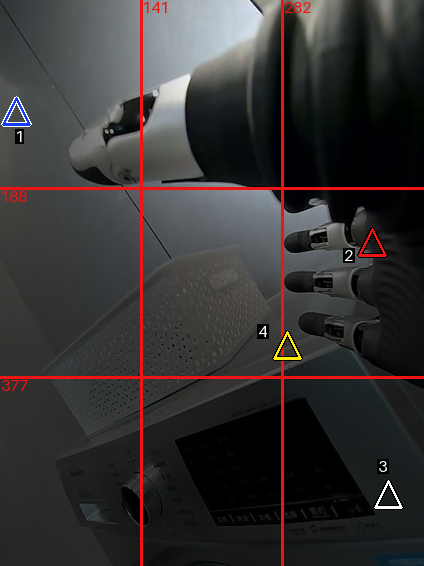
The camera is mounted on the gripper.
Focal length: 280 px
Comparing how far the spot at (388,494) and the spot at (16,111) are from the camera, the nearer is the spot at (388,494).
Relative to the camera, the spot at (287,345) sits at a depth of 25.8 cm.
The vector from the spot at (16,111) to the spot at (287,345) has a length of 123.2 cm.
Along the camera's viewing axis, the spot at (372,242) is 8.1 cm out.
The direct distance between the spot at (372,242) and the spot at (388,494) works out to 21.0 cm.
